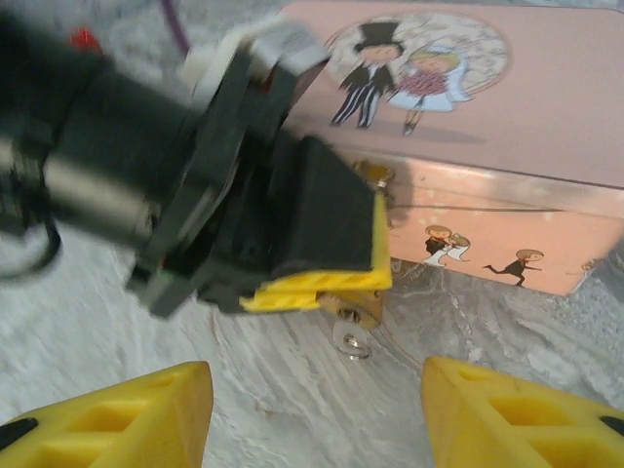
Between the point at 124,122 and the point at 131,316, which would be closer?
the point at 124,122

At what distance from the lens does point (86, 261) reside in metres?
0.275

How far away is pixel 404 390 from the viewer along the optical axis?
19.7cm

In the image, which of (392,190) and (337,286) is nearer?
(337,286)

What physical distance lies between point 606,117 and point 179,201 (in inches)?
7.96

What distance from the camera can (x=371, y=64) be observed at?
236mm

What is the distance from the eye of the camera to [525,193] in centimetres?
17.1

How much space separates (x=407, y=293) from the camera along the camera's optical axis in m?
0.231

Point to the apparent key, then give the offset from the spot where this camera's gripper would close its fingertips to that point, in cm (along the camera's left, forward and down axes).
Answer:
[351,342], offset (-2.1, 12.2, 2.6)

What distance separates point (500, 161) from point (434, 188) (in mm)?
32

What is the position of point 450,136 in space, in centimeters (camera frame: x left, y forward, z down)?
(-6.8, 18.7, -4.9)

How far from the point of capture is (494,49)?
231mm

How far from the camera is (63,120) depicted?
0.099 metres

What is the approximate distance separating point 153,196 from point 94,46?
0.450m

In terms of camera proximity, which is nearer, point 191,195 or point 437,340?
point 191,195

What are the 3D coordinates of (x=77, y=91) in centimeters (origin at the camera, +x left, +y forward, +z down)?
(6.4, 10.2, -3.9)

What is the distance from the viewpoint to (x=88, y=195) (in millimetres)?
105

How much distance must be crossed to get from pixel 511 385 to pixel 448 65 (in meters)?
0.204
